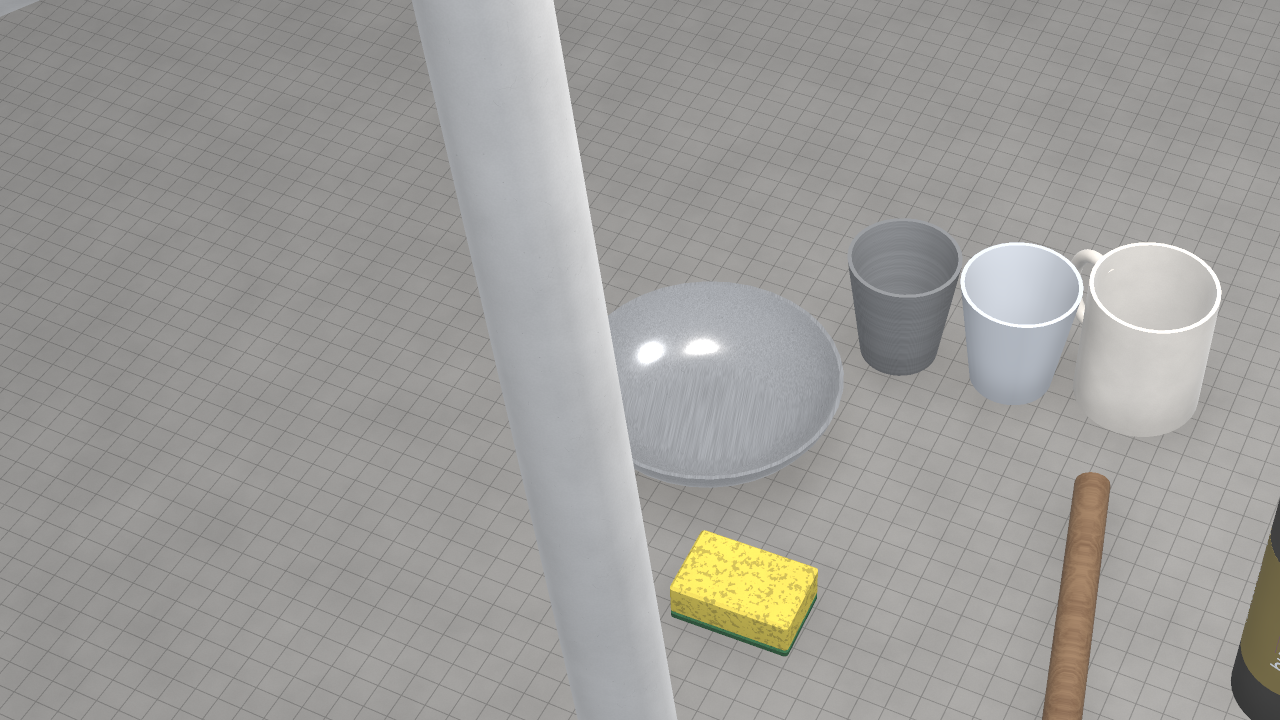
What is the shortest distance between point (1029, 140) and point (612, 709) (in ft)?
2.918

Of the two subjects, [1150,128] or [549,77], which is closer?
[549,77]

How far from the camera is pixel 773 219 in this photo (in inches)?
68.13

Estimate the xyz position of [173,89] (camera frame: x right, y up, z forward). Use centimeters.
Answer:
(-40.5, 23.5, 187.3)

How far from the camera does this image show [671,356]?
1.617 m

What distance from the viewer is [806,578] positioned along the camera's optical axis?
144.1 centimetres

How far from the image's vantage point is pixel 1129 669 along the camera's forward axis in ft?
4.660

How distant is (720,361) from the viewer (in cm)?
161.7

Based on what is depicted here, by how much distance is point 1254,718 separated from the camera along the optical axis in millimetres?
1387

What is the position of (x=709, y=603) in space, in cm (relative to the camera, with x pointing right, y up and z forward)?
(4.6, -16.1, 143.2)

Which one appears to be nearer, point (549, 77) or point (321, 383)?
point (549, 77)

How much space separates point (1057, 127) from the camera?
1.794m

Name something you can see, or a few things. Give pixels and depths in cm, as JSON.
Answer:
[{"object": "cup", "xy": [1022, 299], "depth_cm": 159.2}, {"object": "bowl", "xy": [722, 382], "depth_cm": 160.5}]

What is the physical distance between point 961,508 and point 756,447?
0.153 m

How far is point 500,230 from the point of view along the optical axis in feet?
2.662

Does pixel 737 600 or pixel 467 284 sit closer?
pixel 737 600

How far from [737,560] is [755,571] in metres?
0.015

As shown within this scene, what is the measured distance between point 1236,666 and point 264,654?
0.641 m
